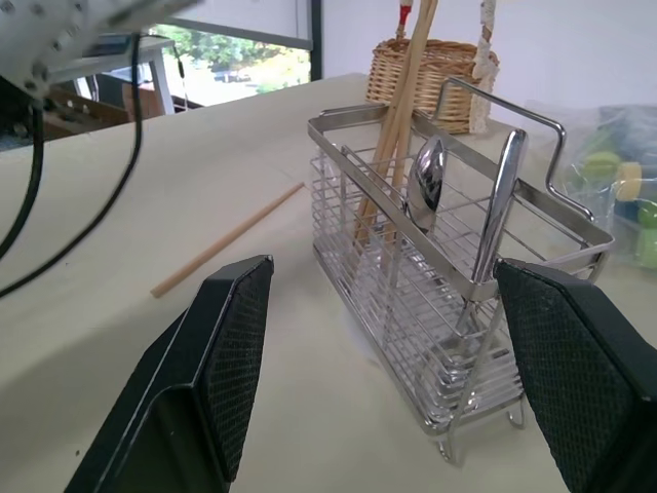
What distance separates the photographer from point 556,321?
73 millimetres

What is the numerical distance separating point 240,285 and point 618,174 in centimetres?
42.8

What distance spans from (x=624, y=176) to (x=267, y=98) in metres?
0.597

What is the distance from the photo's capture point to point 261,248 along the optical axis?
0.406 m

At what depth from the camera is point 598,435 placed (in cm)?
6.1

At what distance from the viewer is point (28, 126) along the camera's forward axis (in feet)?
0.788

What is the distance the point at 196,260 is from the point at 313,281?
0.116 meters

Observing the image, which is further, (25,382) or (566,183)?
(566,183)

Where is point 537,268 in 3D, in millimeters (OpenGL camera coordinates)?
(46, -5, -88)

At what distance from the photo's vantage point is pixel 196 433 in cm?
6.1

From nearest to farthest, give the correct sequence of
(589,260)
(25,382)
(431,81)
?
1. (589,260)
2. (25,382)
3. (431,81)

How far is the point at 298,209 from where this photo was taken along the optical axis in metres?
0.462

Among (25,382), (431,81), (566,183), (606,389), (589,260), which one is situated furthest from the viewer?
(431,81)

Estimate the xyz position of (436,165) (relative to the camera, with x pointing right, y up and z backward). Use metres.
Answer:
(0.056, 0.039, -0.200)

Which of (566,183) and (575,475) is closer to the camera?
(575,475)

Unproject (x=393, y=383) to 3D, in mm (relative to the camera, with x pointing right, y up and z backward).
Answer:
(49, -96, -283)

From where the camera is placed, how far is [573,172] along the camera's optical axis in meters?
0.427

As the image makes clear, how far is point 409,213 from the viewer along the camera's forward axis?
212 mm

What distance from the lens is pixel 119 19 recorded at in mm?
225

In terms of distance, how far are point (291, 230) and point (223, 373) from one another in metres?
0.366

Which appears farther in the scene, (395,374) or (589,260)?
(395,374)

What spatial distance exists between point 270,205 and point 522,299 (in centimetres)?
39.6

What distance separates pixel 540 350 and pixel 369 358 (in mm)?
230
